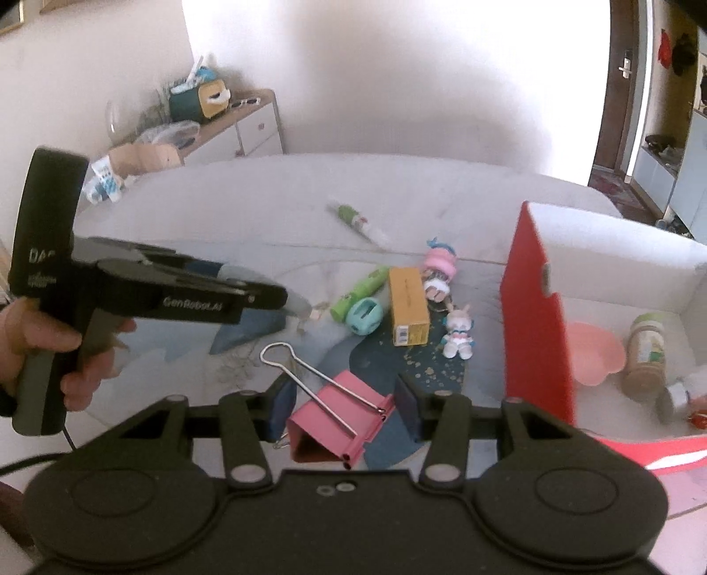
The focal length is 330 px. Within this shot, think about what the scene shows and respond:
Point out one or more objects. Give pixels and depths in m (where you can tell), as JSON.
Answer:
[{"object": "sideboard", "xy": [248, 128], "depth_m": 0.948}, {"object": "jar", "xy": [645, 354]}, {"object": "pink binder clip", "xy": [325, 423], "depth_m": 0.123}, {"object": "pink bowl", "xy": [594, 352], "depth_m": 0.222}, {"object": "yellow box", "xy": [408, 305], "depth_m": 0.277}, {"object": "pink doll", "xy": [439, 270], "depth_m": 0.316}]

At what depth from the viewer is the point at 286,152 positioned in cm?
124.6

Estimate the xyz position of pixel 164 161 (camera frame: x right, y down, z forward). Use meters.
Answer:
(-0.472, -0.369, 0.701)

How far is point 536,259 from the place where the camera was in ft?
0.675

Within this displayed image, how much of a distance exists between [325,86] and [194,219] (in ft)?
2.776

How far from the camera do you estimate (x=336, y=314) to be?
1.008 ft

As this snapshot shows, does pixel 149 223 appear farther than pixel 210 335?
Yes

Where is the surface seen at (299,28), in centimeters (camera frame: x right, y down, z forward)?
(-16.4, -96.3, 84.0)

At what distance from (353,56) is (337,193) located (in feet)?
2.619

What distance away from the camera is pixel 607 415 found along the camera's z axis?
7.91 inches

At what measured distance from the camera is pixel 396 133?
1.088 meters

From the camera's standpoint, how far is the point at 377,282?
326mm

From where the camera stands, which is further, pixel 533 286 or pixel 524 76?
pixel 524 76

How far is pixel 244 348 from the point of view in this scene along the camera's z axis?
30.1cm

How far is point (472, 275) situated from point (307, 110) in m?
1.069

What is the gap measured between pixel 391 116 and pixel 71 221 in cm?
116.0

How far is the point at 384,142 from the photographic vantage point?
3.693 feet

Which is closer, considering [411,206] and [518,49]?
[411,206]
